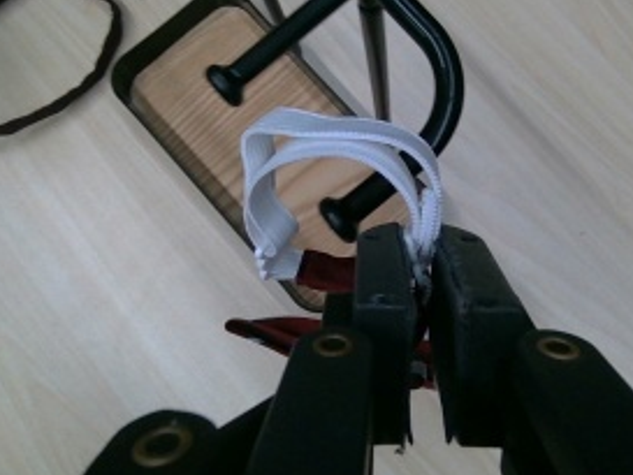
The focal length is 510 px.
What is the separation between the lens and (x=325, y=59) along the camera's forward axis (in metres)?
0.330

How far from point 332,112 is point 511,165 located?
11.8 cm

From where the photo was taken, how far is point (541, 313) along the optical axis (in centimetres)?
29.8

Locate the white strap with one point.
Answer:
(339, 142)

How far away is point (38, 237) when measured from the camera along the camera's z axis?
33.8 cm

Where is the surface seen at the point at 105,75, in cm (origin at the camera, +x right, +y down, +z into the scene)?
(-13.8, -10.7, 34.4)

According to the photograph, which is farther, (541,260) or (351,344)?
(541,260)

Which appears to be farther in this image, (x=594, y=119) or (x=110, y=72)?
(x=110, y=72)

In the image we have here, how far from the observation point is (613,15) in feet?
1.023

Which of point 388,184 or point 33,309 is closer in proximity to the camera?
point 388,184

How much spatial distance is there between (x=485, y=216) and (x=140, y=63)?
238 mm

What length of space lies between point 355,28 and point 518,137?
128 millimetres

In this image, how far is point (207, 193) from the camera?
1.046 feet

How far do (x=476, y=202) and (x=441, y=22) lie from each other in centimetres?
12.3

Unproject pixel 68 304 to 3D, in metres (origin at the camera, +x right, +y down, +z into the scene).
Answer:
(-0.153, 0.042, 0.330)

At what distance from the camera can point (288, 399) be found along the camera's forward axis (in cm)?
6.1

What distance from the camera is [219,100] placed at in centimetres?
32.5

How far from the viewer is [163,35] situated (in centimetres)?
32.2
